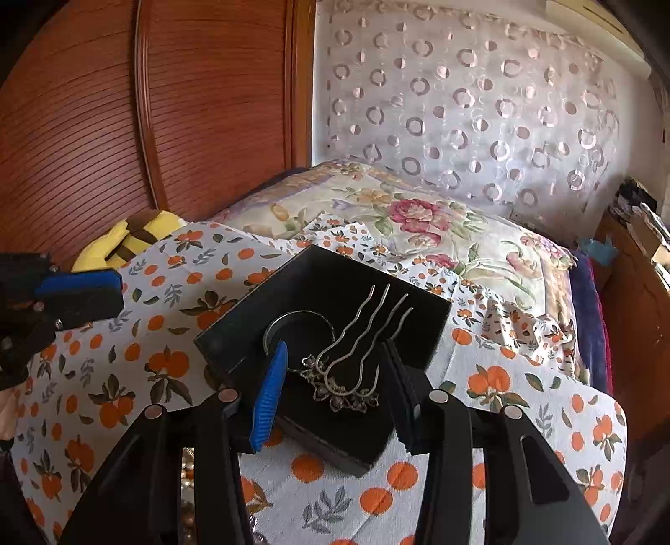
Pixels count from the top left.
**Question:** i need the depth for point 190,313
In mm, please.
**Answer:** approximately 230 millimetres

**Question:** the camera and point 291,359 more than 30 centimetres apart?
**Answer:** no

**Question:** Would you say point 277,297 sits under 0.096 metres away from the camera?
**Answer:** no

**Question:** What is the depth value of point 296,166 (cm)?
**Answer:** approximately 126.6 centimetres

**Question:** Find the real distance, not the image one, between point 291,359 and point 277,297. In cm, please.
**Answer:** approximately 4.9 centimetres

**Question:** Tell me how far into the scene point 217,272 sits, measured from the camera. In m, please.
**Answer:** approximately 0.278 metres

